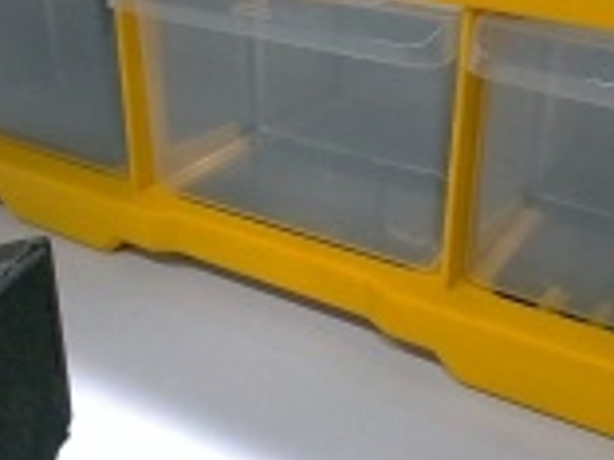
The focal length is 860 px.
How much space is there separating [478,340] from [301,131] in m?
0.084

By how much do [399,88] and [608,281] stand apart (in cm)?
7.8

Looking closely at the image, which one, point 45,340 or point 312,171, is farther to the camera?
point 312,171

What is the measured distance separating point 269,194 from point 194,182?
0.031 m

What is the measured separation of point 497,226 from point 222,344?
0.092m

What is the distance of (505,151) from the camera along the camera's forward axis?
0.227 metres

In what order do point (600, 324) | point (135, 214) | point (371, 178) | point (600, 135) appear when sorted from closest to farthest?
point (600, 135) < point (600, 324) < point (371, 178) < point (135, 214)

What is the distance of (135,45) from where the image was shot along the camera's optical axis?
283 mm

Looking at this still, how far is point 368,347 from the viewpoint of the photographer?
263 mm

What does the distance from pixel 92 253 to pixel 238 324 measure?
7.3 centimetres

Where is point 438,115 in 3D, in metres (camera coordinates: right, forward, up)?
(0.037, 0.234, 0.032)

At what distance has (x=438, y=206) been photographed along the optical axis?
0.247 m

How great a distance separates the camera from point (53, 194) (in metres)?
0.322

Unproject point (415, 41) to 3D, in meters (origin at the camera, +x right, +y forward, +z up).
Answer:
(0.028, 0.215, 0.048)

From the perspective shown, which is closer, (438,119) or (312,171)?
(438,119)

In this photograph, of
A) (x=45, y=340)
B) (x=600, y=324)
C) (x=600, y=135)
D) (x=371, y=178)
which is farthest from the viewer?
(x=371, y=178)

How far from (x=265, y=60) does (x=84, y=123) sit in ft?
0.298

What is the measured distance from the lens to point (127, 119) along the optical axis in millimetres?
296

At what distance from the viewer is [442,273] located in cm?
24.8

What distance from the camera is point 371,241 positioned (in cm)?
26.6

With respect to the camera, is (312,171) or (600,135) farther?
(312,171)

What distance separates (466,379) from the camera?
0.244m

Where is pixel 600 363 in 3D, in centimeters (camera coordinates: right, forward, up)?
(7.7, 21.9, -3.5)
